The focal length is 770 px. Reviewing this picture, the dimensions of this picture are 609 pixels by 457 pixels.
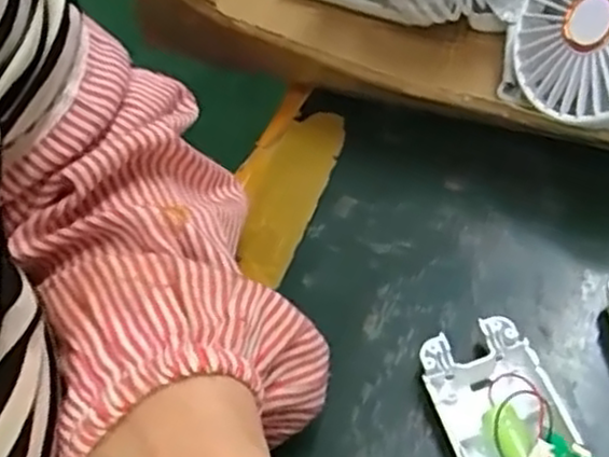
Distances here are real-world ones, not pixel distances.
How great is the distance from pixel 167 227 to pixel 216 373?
58 mm

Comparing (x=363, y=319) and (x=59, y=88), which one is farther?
(x=363, y=319)

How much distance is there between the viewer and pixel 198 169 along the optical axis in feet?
1.055

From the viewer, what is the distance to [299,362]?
0.273m

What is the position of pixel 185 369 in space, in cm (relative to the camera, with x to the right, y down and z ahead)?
(-3.5, 4.2, 24.0)

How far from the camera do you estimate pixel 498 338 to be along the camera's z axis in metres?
0.299

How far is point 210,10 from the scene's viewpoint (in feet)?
1.258

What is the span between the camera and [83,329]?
25.7 centimetres

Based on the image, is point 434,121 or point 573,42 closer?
point 573,42

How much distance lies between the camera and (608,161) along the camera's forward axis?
0.360 meters

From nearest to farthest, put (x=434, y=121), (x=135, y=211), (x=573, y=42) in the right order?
(x=135, y=211) < (x=573, y=42) < (x=434, y=121)

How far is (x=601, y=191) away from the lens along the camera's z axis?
351mm

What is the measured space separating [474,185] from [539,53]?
6.8cm

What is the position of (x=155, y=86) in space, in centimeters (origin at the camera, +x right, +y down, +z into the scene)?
(-5.9, -5.8, 33.0)

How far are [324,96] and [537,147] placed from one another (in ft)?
0.374

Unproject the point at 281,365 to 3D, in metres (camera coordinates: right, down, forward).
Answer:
(-0.007, 0.048, 0.272)

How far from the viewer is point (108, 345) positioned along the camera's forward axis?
25.0 cm

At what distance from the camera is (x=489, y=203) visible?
13.97 inches

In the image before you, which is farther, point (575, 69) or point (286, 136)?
point (286, 136)

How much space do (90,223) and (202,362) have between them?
0.230 feet

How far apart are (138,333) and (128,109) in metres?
0.100

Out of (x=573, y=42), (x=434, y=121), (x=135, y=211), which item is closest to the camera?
(x=135, y=211)

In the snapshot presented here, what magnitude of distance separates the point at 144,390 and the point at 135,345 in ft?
0.052
